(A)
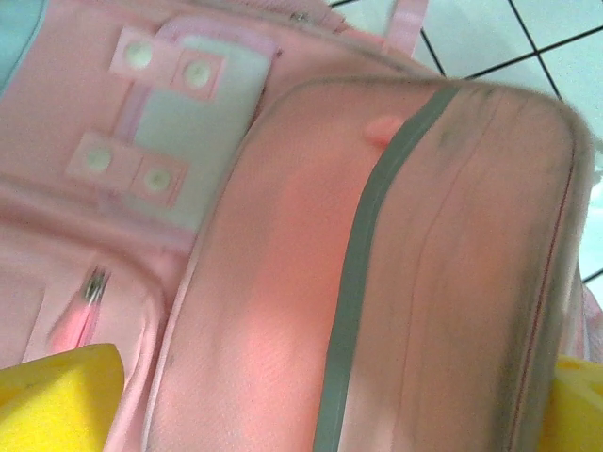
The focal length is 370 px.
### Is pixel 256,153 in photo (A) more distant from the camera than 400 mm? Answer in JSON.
{"estimate": false}

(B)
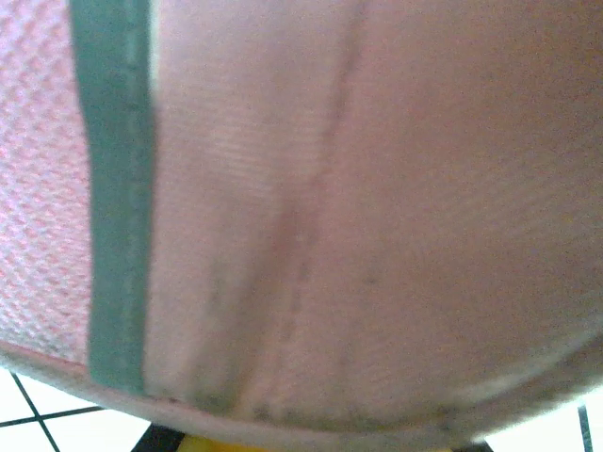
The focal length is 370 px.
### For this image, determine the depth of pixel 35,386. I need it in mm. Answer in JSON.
{"estimate_mm": 224}

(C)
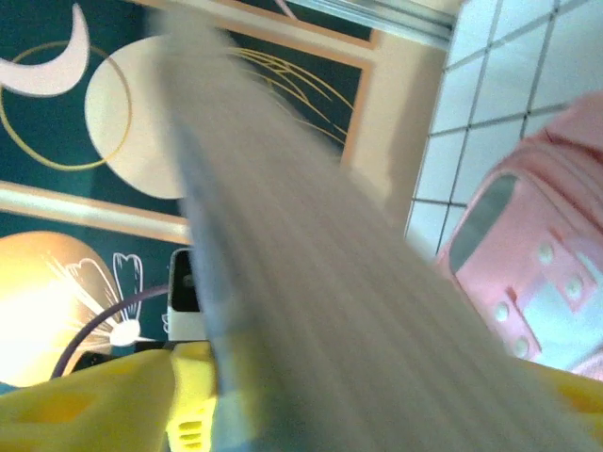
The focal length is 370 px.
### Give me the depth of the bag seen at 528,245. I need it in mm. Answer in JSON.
{"estimate_mm": 275}

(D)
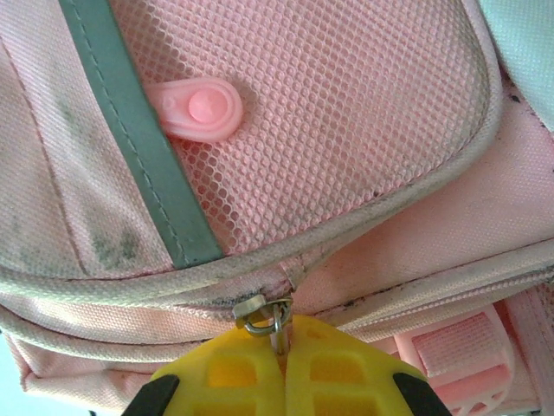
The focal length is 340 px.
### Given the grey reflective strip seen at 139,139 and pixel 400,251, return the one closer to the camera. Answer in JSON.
{"estimate": "grey reflective strip seen at 139,139"}

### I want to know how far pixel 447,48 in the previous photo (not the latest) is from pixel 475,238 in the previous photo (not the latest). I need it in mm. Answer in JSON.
{"estimate_mm": 434}

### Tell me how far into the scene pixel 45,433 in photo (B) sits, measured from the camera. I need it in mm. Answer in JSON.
{"estimate_mm": 234}

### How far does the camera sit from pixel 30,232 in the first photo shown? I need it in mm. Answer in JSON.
{"estimate_mm": 185}

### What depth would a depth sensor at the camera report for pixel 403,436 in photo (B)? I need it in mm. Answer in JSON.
{"estimate_mm": 58}

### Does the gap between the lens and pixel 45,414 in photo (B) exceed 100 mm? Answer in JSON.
{"estimate": true}

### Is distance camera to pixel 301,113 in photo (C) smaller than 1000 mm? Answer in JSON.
{"estimate": true}

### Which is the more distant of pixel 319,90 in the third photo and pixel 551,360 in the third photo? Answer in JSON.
{"estimate": "pixel 319,90 in the third photo"}

